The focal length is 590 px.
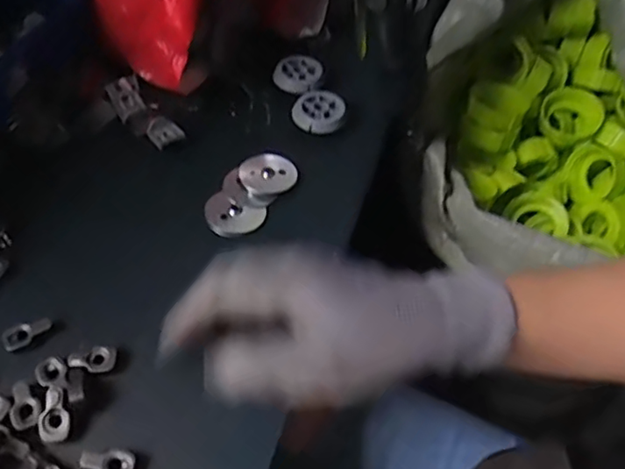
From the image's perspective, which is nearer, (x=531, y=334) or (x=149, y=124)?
(x=531, y=334)

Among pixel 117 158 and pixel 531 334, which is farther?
pixel 117 158

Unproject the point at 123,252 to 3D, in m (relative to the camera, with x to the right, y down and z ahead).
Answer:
(-0.137, 0.013, 0.419)

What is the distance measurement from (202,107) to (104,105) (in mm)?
83

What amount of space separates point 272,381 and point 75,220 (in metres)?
0.238

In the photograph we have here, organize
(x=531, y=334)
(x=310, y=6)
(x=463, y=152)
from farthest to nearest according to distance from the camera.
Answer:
(x=463, y=152) → (x=310, y=6) → (x=531, y=334)

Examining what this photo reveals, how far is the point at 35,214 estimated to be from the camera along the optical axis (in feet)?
1.401

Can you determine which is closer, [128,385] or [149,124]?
[128,385]

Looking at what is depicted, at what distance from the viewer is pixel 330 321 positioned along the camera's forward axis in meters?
0.275

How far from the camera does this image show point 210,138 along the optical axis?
49.5 centimetres

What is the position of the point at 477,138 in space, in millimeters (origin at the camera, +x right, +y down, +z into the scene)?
(173, -101, 635)

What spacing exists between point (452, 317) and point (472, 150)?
1.256 feet

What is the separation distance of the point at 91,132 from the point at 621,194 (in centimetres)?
55.1

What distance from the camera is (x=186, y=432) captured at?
0.344 meters

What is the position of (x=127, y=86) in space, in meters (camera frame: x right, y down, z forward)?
(-0.161, -0.129, 0.504)

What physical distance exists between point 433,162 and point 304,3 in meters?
0.194

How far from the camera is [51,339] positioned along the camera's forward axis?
37.1 cm

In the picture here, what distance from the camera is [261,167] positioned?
0.468 metres

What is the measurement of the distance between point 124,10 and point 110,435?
31.4 cm

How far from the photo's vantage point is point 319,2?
1.858 ft

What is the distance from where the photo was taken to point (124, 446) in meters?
0.337

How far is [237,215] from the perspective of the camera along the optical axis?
0.444 meters

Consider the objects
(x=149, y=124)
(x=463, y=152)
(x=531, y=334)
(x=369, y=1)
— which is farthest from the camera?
(x=463, y=152)
